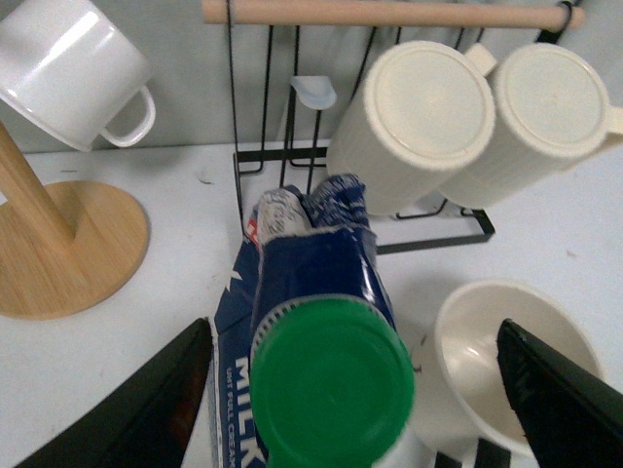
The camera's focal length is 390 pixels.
lateral/vertical alignment correction for the small white mug at (73,73)
12.9 cm to the left and 4.5 cm up.

The wooden stand at (58,245), left of the hand or right of it?
Left.

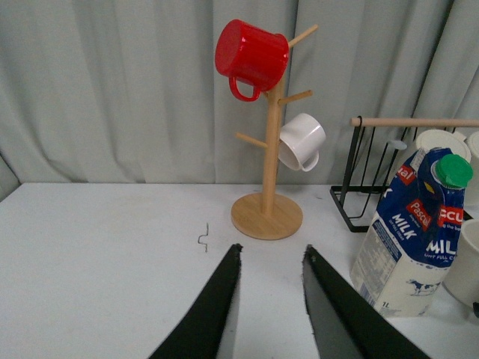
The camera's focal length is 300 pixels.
The milk carton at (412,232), left of the hand or right of it?
Right.

